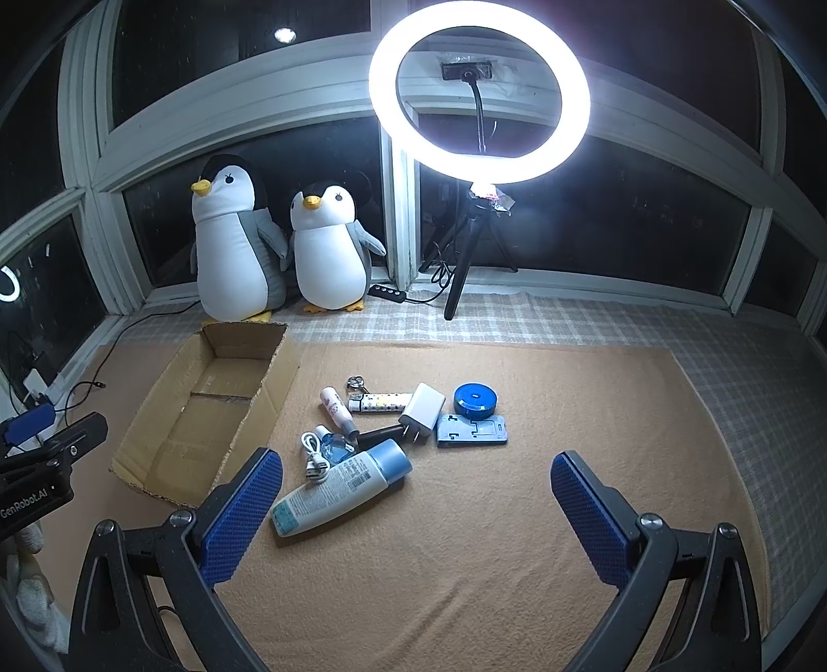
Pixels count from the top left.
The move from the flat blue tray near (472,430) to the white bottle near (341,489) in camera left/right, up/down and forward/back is 5.1 inches left, 1.6 inches down and 2.8 inches back.
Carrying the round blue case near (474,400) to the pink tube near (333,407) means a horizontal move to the left in the frame.
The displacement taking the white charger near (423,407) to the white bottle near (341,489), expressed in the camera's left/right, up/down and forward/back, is 3.0 inches left, 2.6 inches down and 2.7 inches back.
